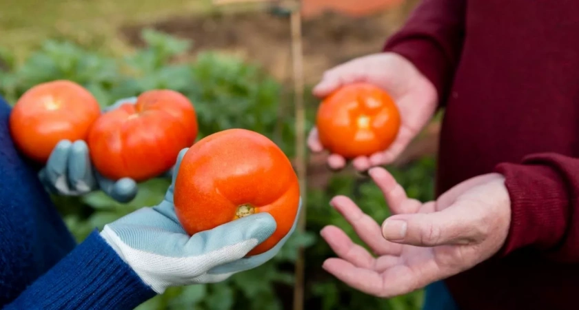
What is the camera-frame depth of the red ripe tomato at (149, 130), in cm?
62.9
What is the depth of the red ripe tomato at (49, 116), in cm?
63.5
